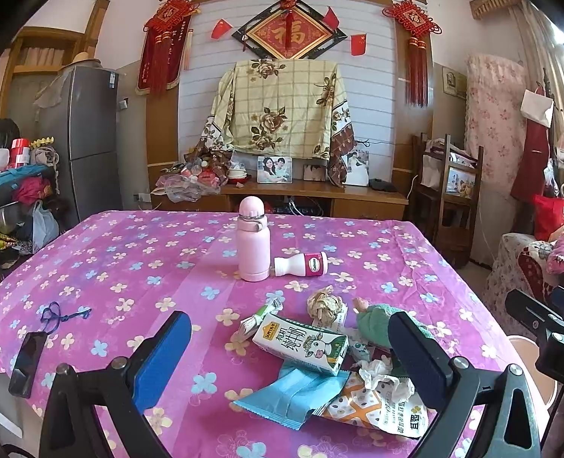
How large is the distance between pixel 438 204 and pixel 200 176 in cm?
162.0

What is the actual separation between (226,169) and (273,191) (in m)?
0.385

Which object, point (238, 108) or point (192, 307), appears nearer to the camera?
point (192, 307)

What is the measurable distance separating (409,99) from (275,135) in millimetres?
1147

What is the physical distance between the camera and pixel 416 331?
0.267ft

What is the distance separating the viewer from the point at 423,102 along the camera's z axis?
1.444 metres

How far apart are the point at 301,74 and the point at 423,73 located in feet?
3.386

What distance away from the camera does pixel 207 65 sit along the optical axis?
146.2cm

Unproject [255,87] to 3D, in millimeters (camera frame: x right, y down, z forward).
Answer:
(-195, -1021, 1436)

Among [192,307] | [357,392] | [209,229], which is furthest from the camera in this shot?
[209,229]

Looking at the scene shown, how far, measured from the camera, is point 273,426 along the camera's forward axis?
19.1cm

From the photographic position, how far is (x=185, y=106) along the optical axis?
62.88 inches

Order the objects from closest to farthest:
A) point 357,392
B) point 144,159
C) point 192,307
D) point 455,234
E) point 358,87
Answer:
point 357,392 → point 192,307 → point 455,234 → point 358,87 → point 144,159

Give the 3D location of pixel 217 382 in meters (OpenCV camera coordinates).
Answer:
(-0.086, 0.198, 0.245)

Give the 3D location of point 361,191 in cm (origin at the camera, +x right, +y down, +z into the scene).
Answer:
(56.6, -28.0, 159.3)

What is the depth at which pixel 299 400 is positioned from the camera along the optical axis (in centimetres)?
17.2

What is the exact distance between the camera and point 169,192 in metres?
1.379

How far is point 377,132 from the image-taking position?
1610mm

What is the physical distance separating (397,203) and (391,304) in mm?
1267

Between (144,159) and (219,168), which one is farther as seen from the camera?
(144,159)

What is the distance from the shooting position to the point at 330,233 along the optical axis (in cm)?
71.7

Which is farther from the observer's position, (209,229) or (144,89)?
(144,89)

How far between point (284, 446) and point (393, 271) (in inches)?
18.00
